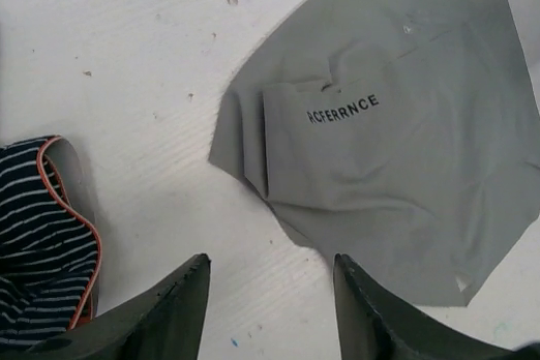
- Operator check: the cloth @ (382,122) left or right of TCP?
- Right
- Would moving the gripper 80 millimeters in its pointing direction leave it still before the cloth @ (382,122)? Return a boolean.
- True
